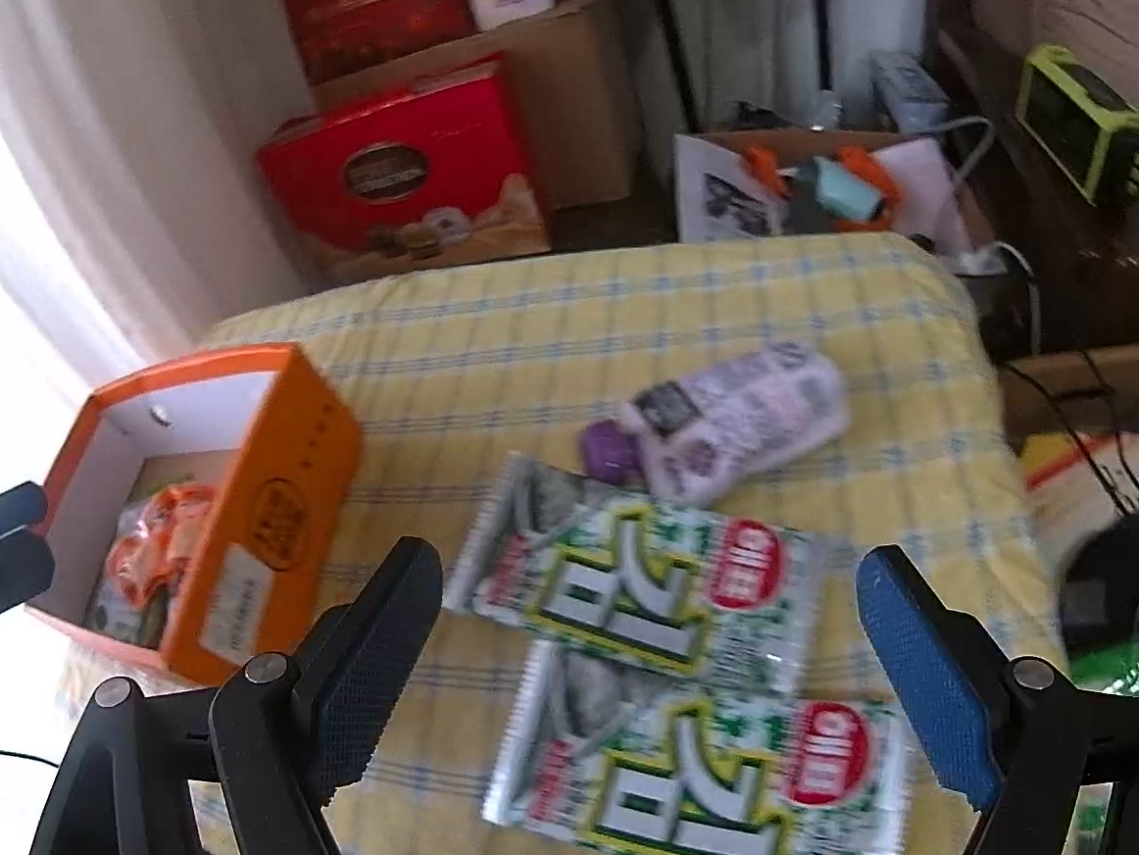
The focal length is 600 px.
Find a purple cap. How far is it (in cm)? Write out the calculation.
Position in the image: (613, 458)
Endpoints: (604, 420), (616, 485)
Span in pixels = sqrt((616 - 604)**2 + (485 - 420)**2) = 66 px
Real span ~ 2.9 cm
Depth = focal length * real span / span in pixels = 600 * 2.9 / 66 = 26.4 cm
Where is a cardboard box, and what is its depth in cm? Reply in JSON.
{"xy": [574, 95], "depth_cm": 64.7}
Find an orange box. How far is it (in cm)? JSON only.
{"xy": [259, 414], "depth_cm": 23.6}
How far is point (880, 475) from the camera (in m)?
0.255
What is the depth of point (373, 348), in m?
0.372
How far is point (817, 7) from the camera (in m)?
0.767
